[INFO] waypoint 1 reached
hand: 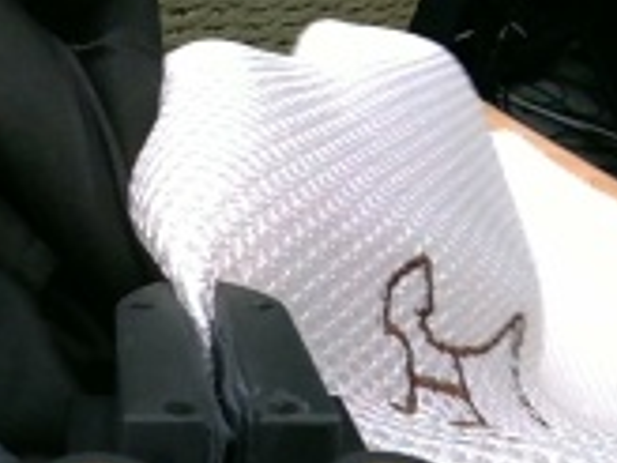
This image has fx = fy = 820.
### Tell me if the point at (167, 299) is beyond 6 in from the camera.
No

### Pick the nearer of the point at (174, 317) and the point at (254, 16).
The point at (174, 317)

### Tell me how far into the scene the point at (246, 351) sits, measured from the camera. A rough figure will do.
4 in

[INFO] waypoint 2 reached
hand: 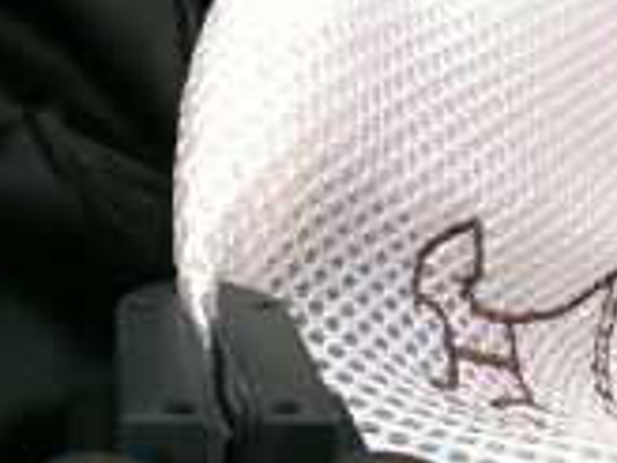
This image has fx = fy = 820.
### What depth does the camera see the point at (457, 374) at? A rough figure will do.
7 in

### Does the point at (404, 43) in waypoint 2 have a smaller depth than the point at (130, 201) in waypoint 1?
No

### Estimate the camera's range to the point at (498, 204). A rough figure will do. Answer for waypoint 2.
8 in

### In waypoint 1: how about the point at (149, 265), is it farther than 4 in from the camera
Yes

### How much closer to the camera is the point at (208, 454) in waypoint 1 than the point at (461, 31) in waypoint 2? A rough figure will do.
5 in

